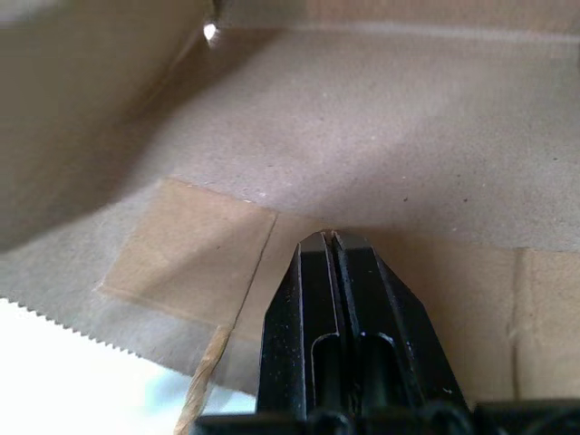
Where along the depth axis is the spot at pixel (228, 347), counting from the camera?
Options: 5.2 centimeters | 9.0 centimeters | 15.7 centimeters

9.0 centimeters

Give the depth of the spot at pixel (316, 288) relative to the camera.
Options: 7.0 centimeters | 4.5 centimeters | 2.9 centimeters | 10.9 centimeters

7.0 centimeters

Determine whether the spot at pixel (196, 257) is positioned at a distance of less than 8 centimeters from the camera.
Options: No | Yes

No

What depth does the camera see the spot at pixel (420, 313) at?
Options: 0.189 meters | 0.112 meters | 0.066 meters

0.066 meters

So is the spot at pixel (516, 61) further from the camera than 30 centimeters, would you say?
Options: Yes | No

No

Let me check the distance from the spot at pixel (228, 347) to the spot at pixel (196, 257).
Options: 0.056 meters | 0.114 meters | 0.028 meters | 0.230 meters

0.028 meters

